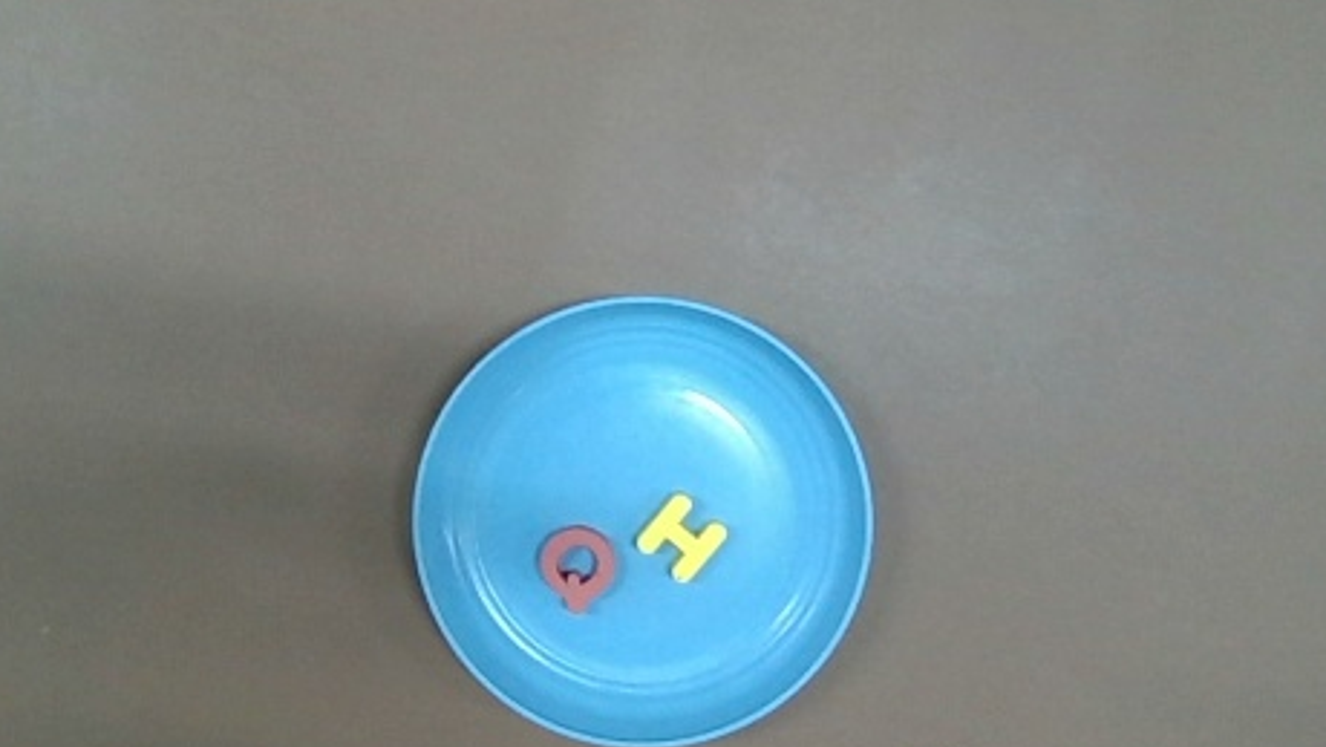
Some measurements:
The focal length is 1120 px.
Set the gripper width for the blue plate at (644, 488): how wide is it? I need it in millimeters. Answer in a sentence. The blue plate at (644, 488) measures 197 millimeters across.
